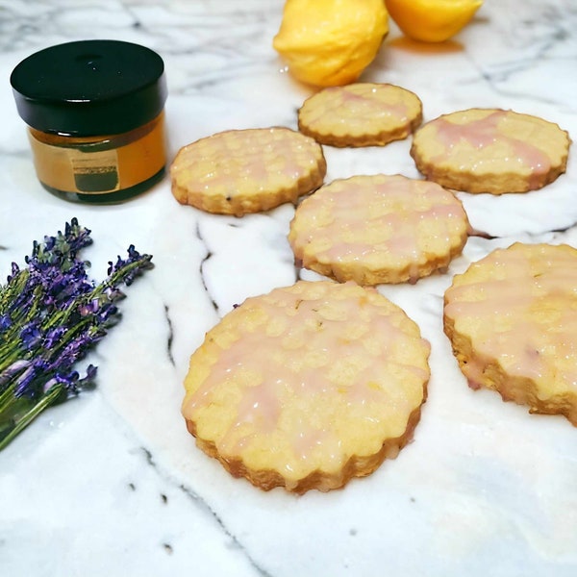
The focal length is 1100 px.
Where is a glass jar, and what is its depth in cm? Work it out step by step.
Location: (93, 117)
Edge pixels: (68, 42), (120, 200)
Apparent size = sqrt((120 - 68)^2 + (200 - 42)^2) = 166 px
True size ≈ 6.1 cm
Distance = focal length * true size / apparent size = 1100 * 6.1 / 166 = 40.4 cm
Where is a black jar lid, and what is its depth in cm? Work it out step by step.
Location: (90, 87)
Edge pixels: (13, 92), (165, 83)
Apparent size = sqrt((165 - 13)^2 + (92 - 83)^2) = 152 px
True size ≈ 5.5 cm
Distance = focal length * true size / apparent size = 1100 * 5.5 / 152 = 39.8 cm
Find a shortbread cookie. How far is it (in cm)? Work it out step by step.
Location: (307, 387)
Edge pixels: (188, 421), (428, 350)
Apparent size = sqrt((428 - 188)^2 + (421 - 350)^2) = 250 px
True size ≈ 7.7 cm
Distance = focal length * true size / apparent size = 1100 * 7.7 / 250 = 33.9 cm
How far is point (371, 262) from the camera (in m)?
0.380
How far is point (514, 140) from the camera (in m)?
0.430
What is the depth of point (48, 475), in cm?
33.0
